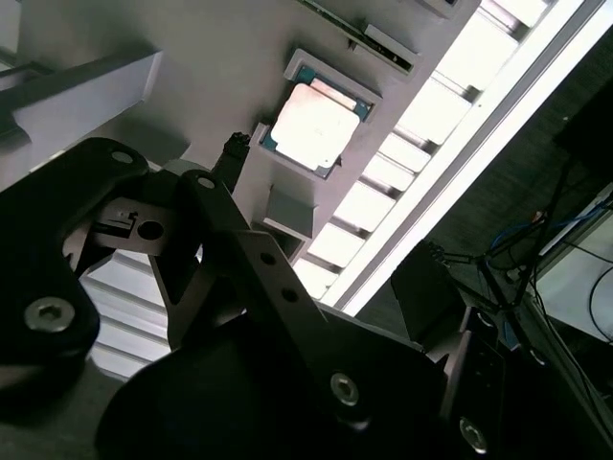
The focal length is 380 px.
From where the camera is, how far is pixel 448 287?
12.9cm

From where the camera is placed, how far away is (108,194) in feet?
0.284

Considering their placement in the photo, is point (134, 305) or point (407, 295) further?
point (134, 305)

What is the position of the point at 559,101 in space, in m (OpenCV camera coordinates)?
(0.698, -0.348, 1.029)

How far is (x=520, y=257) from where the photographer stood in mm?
1238

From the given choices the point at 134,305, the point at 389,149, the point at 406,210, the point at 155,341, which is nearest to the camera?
the point at 389,149

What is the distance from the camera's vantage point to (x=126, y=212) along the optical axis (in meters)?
0.094

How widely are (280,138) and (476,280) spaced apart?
1276mm

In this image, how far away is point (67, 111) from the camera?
14.9cm

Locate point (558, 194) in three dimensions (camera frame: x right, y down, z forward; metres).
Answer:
(0.740, -0.099, 1.097)

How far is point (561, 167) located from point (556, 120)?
0.156 meters

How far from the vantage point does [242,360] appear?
2.72 inches

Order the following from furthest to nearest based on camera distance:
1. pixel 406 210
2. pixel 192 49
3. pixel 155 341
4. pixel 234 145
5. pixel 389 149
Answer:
pixel 155 341 → pixel 406 210 → pixel 389 149 → pixel 192 49 → pixel 234 145

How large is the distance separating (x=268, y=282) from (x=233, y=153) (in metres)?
0.064

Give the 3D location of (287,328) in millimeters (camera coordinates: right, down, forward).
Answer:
(-3, 18, 69)

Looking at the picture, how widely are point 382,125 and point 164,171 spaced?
6.33 inches

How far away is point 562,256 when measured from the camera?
1.147m

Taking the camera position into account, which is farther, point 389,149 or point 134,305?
point 134,305

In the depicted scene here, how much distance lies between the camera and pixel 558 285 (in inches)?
47.46

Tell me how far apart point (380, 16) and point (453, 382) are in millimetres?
193

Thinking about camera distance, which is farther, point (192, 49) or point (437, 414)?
point (192, 49)

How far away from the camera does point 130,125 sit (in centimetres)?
24.4

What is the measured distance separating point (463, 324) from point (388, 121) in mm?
154
